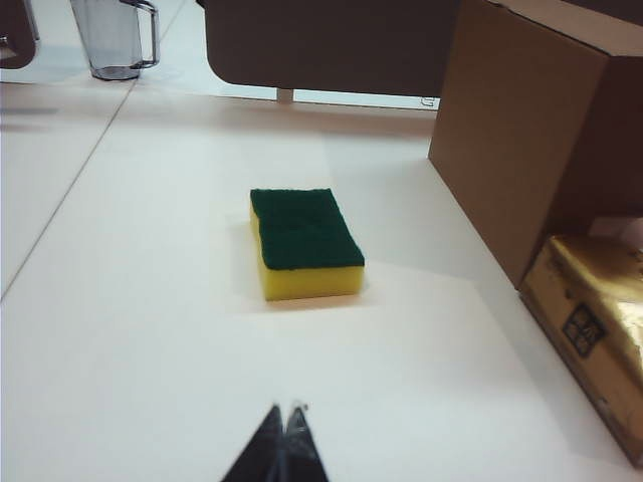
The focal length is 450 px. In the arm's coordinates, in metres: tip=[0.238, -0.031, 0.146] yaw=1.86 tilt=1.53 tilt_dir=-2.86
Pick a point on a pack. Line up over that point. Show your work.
Pack: at (598, 332)
Going straight down, the gripper lands: below the picture
Offset right in the picture ≈ 0.170 m
Offset up in the picture ≈ 0.138 m
Picture right, in the arm's axes = (cos(yaw), sin(yaw)) = (cos(1.86), sin(1.86)) = (-0.285, 0.958)
Picture up, in the arm's axes = (-sin(yaw), cos(yaw)) = (-0.958, -0.285)
Move = offset right × picture right + offset up × picture up = 0.170 × (-0.285, 0.958) + 0.138 × (-0.958, -0.285) = (-0.181, 0.124) m
Goal = tip + move = (0.238, -0.031) + (-0.181, 0.124) = (0.057, 0.093) m
Distance to move = √((-0.181)² + 0.124²) = 0.219 m
Lined up before moving (within 0.02 m)? 0.219 ≥ 0.02, so no
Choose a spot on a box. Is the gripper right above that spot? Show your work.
Box: at (522, 132)
Going straight down, the gripper lands: below the picture
Offset right in the picture ≈ 0.151 m
Offset up in the picture ≈ 0.271 m
Picture right, in the arm's axes = (cos(yaw), sin(yaw)) = (cos(1.86), sin(1.86)) = (-0.285, 0.958)
Picture up, in the arm's axes = (-sin(yaw), cos(yaw)) = (-0.958, -0.285)
Move = offset right × picture right + offset up × picture up = 0.151 × (-0.285, 0.958) + 0.271 × (-0.958, -0.285) = (-0.303, 0.067) m
Goal = tip + move = (0.238, -0.031) + (-0.303, 0.067) = (-0.065, 0.036) m
Distance to move = √((-0.303)² + 0.067²) = 0.310 m
Lined up (within 0.02 m)? 0.310 ≥ 0.02, so no
